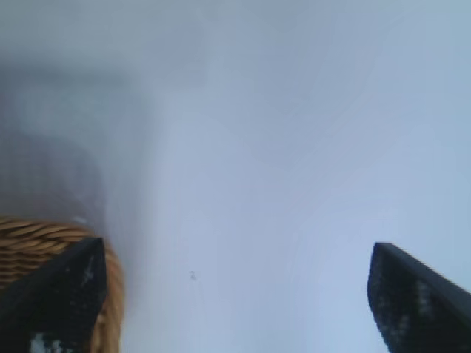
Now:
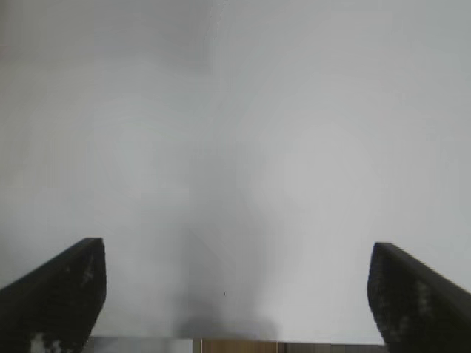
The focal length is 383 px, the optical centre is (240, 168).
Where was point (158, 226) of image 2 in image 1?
out of view
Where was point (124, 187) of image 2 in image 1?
out of view
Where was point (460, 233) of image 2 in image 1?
out of view
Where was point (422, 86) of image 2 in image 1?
out of view
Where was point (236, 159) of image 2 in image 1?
out of view
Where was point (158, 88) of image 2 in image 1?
out of view
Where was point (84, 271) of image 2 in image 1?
on the gripper
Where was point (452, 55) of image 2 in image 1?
out of view
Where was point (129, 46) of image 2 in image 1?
out of view
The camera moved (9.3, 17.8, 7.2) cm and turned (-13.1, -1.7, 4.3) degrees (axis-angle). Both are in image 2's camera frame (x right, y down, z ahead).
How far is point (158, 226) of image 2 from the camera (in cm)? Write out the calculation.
Same point in image 1: out of view, so can't triangulate
Depth ≈ 30.5 cm
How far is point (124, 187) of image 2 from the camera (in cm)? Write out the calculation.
Same point in image 1: out of view, so can't triangulate
Depth ≈ 29.5 cm
